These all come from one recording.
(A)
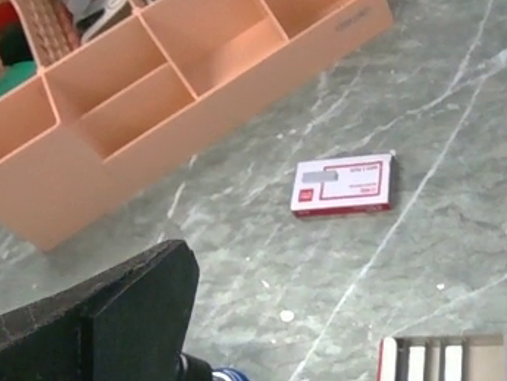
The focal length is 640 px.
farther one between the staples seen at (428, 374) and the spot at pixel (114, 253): the spot at pixel (114, 253)
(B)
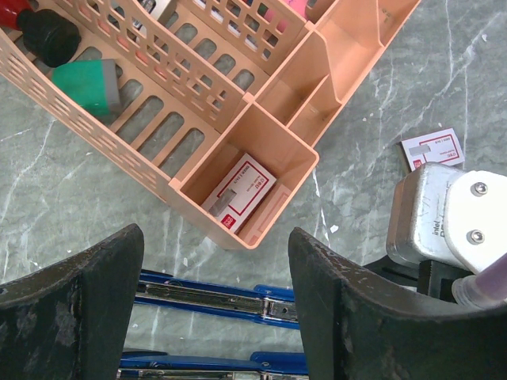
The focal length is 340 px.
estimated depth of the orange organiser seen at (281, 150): 270 millimeters
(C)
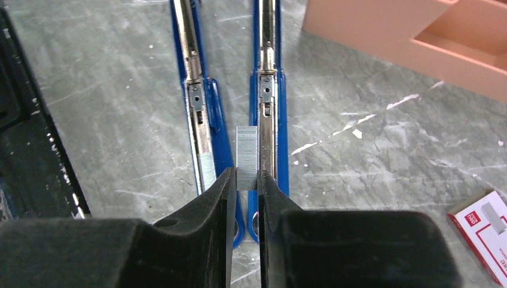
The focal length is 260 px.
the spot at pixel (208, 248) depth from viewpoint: 62 millimeters
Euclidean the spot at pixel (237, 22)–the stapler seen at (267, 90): 79 millimeters
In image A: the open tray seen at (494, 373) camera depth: 327 millimeters
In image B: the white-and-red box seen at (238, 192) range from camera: 299 millimeters
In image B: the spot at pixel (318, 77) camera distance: 299 millimeters
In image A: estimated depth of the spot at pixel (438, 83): 449 millimeters
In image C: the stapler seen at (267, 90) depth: 213 millimeters
